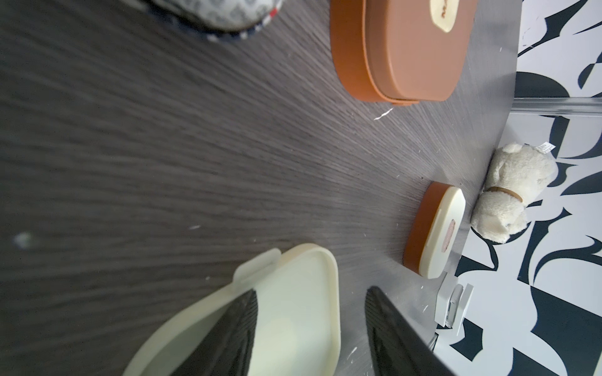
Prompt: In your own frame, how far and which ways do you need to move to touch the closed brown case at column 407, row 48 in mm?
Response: 43 right; 95 up; 42 forward

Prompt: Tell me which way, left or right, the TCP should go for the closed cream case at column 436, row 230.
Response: right

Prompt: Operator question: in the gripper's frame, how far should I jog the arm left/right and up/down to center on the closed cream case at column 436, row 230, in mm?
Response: 141 right; 59 down

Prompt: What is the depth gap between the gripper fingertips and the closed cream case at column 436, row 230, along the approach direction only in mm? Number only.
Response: 117

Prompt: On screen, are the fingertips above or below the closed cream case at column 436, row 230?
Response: below

